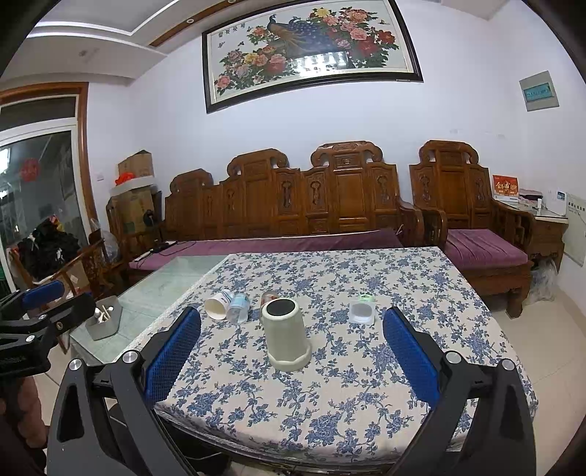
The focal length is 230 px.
> Tell me if the spot at 210,109 is farther away than the spot at 153,377.
yes
> I need to know: is the spot at 432,188 over 0.6 metres from the camera?
yes
> depth from camera for the spot at 292,147
Looks like 1.62 metres.
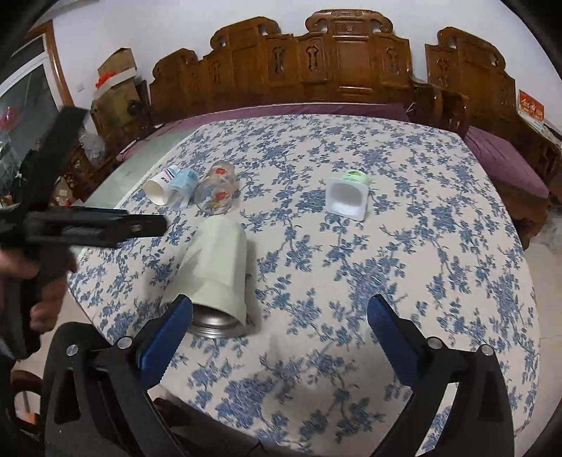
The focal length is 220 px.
> Tell me if the spot at 293,123 is farther away than the spot at 413,106.
no
> I need to know: is the spot at 183,108 over 2.4 metres from the camera?
no
> depth from camera for the spot at 209,95
Looks like 1.34 metres.
